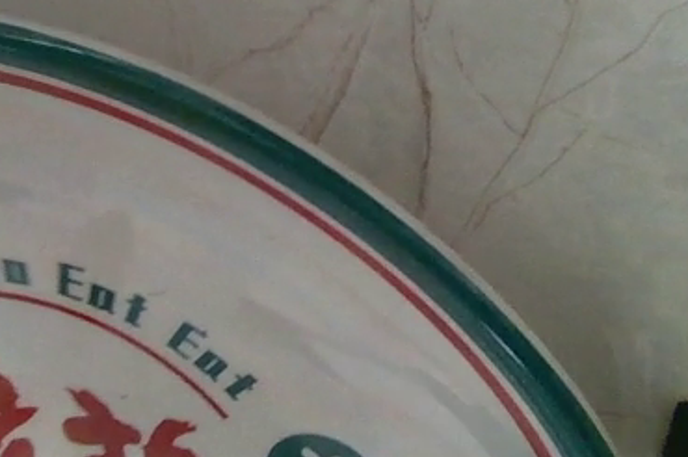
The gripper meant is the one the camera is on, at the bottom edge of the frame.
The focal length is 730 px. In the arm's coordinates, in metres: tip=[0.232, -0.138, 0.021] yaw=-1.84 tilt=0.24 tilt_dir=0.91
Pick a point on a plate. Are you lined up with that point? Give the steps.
Plate: pixel (172, 372)
Where the gripper would land: (308, 424)
Gap right in the picture: about -0.019 m
Gap up in the picture: about 0.005 m
Picture right, in the arm's axes = (cos(yaw), sin(yaw)) = (cos(-1.84), sin(-1.84)) = (-0.266, -0.964)
Picture up, in the arm's axes = (-sin(yaw), cos(yaw)) = (0.964, -0.266)
Move = gap right * picture right + gap up * picture up = -0.019 * (-0.266, -0.964) + 0.005 * (0.964, -0.266) = (0.010, 0.017) m
Goal = tip + move = (0.232, -0.138) + (0.010, 0.017) = (0.242, -0.121) m
Length of the move = sqrt(0.010^2 + 0.017^2) = 0.01972 m
Lined up (within 0.02 m)? 0.01972 < 0.02, so yes
